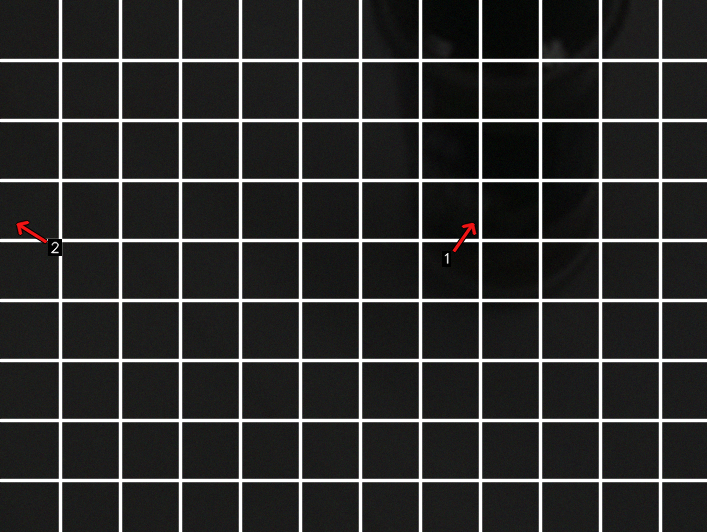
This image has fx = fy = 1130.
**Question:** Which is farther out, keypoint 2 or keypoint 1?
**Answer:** keypoint 2

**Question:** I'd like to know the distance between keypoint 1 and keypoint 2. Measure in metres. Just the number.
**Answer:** 0.113

